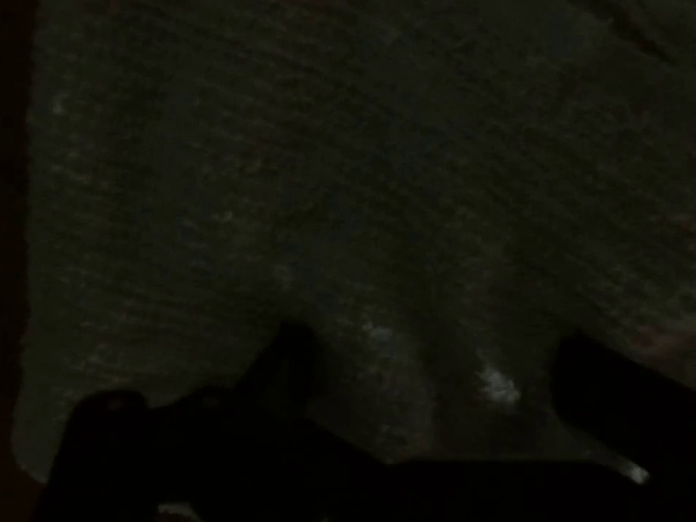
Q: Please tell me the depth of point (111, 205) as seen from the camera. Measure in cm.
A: 13.3
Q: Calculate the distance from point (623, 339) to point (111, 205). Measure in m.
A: 0.132
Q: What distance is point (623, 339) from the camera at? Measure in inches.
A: 5.3
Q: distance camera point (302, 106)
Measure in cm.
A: 12.8
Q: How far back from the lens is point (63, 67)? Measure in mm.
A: 124
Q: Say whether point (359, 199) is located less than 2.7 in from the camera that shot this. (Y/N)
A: N
